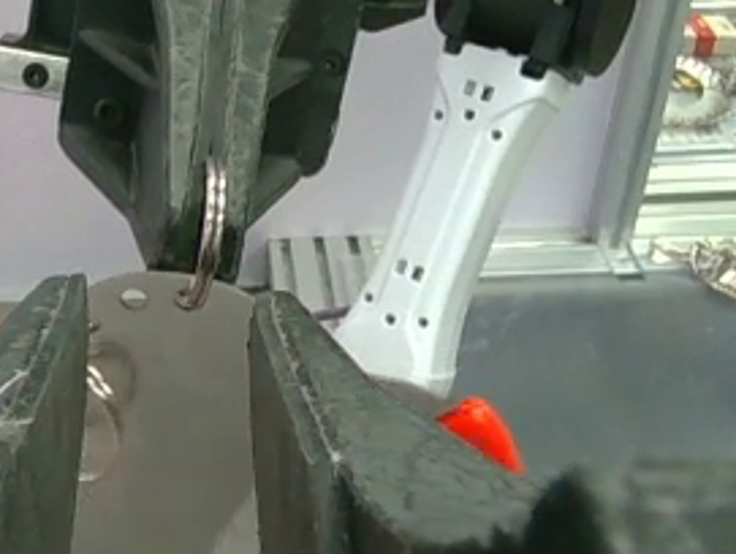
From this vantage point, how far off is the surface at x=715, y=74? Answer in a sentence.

The distance between the lens and the surface at x=715, y=74 is 47.2 inches.

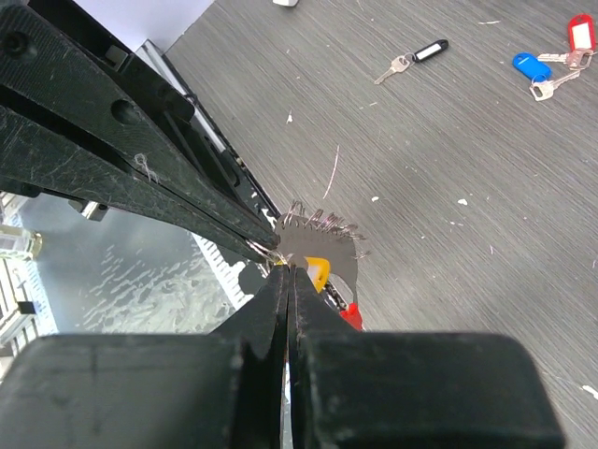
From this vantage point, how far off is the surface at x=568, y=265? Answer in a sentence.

The distance between the lens and the surface at x=568, y=265 is 15.2 inches.

